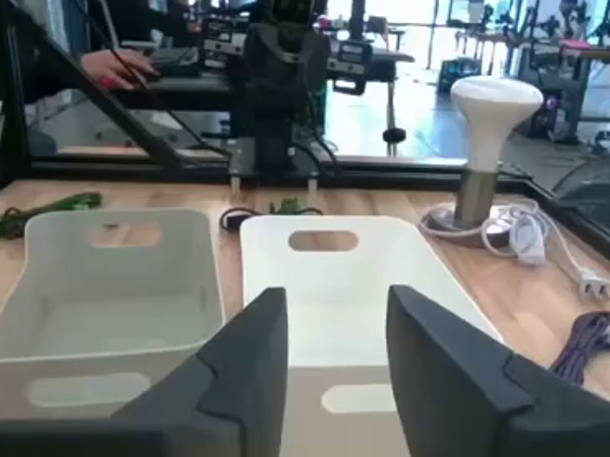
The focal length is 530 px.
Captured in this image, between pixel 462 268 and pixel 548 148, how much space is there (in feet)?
13.559

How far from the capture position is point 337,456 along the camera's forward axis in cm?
28.6

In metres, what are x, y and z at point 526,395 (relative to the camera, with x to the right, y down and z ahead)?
(0.026, 0.020, 0.065)

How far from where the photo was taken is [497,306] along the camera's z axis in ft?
1.578

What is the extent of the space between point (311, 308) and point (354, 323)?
39mm

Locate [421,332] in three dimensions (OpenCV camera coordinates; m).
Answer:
(0.018, 0.016, 0.084)

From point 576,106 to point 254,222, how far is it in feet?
15.383

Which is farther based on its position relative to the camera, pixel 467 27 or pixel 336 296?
pixel 467 27

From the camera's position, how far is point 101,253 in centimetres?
43.1

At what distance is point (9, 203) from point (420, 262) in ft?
1.697

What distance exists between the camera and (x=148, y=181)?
74.5 cm

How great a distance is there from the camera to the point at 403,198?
2.423ft

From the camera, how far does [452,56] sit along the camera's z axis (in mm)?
4139

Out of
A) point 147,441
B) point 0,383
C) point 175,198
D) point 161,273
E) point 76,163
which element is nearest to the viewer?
point 147,441

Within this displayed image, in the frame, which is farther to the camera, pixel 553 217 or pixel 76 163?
pixel 76 163

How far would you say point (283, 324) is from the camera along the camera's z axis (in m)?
0.090

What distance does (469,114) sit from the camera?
568mm

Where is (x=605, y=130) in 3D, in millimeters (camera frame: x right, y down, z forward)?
(2557, -834, 4566)

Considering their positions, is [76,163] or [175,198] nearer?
[175,198]

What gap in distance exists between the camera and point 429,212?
65.1cm

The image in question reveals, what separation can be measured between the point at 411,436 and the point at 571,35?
467.9 cm

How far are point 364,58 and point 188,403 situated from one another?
55.5cm

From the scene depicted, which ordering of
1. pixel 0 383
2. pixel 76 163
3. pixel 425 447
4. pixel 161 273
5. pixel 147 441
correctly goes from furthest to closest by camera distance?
1. pixel 76 163
2. pixel 161 273
3. pixel 0 383
4. pixel 425 447
5. pixel 147 441
